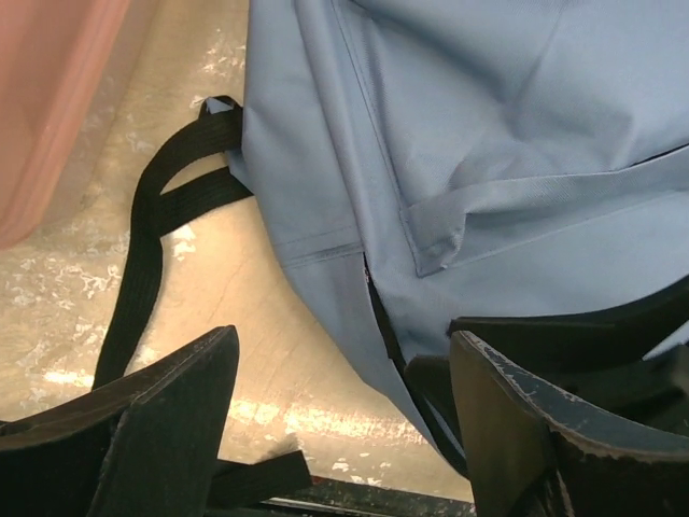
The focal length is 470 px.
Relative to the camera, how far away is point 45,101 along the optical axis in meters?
0.19

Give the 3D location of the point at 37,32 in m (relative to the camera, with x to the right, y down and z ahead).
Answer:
(-0.114, -0.084, 0.177)

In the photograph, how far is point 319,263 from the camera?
292mm

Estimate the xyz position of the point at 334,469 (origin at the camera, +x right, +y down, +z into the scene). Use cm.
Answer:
(-0.8, 16.4, 36.2)

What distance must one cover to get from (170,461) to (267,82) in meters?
0.23

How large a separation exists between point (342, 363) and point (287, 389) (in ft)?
0.15

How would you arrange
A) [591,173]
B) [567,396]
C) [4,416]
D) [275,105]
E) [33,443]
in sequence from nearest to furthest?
[33,443] < [567,396] < [591,173] < [275,105] < [4,416]

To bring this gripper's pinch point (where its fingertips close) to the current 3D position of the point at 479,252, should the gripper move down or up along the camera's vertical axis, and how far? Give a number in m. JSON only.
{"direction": "up", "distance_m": 0.029}

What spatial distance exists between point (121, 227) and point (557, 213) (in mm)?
279

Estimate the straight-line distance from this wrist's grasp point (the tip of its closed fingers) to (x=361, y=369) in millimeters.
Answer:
168

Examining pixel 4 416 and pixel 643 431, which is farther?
pixel 4 416

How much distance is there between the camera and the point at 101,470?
7.3 centimetres

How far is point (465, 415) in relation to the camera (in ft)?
0.40

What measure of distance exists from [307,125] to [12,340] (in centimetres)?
23.2

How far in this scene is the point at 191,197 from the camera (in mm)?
324

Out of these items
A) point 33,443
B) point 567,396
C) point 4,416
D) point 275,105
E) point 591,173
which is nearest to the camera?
point 33,443

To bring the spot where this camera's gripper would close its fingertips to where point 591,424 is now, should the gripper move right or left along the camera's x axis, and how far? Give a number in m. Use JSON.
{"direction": "right", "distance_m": 0.040}

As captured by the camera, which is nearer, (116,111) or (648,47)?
(648,47)

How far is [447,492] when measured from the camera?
0.39 meters

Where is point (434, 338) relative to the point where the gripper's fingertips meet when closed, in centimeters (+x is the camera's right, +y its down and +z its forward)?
(5.5, 2.3, 12.9)

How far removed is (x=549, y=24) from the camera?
24.6 cm

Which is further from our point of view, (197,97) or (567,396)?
(197,97)

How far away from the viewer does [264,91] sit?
273 millimetres

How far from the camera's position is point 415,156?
265mm

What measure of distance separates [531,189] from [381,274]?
0.311 ft

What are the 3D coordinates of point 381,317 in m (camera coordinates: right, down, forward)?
(0.023, 0.035, 0.278)

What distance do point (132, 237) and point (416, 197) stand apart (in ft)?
0.62
